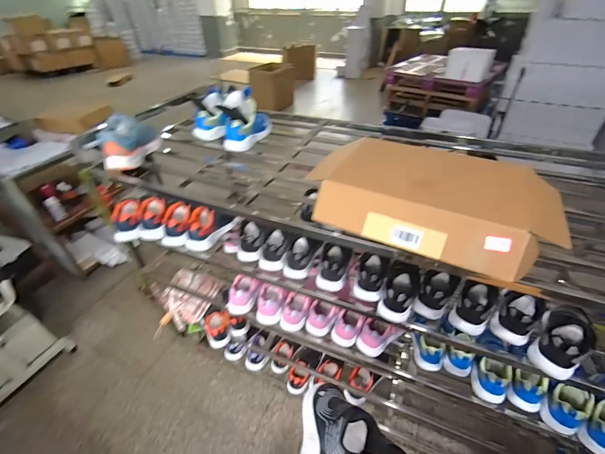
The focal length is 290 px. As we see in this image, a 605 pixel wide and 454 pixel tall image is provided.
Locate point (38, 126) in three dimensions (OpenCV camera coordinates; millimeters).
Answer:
(-1469, -557, 1606)

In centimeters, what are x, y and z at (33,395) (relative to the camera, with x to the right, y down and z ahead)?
(-117.8, 73.7, 126.3)

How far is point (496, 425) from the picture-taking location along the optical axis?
1.146 metres

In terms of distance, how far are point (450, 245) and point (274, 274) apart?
475mm

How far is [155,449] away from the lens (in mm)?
1128

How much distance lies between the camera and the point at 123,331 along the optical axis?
1445 mm

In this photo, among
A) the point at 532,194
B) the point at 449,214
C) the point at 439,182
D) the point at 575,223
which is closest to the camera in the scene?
the point at 449,214

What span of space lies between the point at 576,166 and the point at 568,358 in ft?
2.513

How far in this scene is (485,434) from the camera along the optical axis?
1.150 metres

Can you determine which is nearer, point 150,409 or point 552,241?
point 552,241

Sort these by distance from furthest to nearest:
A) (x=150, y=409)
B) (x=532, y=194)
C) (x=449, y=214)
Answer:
(x=150, y=409), (x=532, y=194), (x=449, y=214)

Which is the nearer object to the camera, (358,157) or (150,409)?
(358,157)

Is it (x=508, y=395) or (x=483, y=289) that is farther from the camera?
(x=508, y=395)

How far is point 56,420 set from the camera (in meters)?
1.199

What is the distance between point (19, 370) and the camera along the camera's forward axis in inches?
49.50

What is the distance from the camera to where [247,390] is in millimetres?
1293

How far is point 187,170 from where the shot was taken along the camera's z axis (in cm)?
112.0

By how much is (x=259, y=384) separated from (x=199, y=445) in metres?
0.309

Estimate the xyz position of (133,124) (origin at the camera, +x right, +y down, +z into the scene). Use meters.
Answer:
(-0.480, -0.292, 0.819)

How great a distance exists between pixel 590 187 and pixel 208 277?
141.3 centimetres

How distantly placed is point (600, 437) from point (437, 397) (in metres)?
0.636

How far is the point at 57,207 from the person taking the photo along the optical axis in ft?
5.000

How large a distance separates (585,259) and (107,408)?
1.902 m
